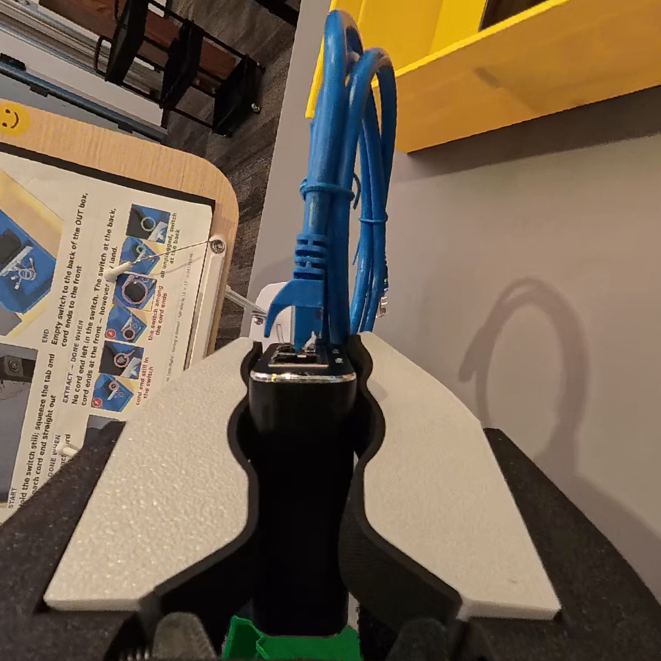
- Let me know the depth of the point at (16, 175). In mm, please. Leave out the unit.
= 364
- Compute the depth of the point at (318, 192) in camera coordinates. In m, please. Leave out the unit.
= 0.116
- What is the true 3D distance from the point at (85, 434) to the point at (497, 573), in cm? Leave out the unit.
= 37.5
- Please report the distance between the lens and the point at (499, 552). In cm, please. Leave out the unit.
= 6.8
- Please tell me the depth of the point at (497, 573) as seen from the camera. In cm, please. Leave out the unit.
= 6.5
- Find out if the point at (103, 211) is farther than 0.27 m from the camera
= Yep.
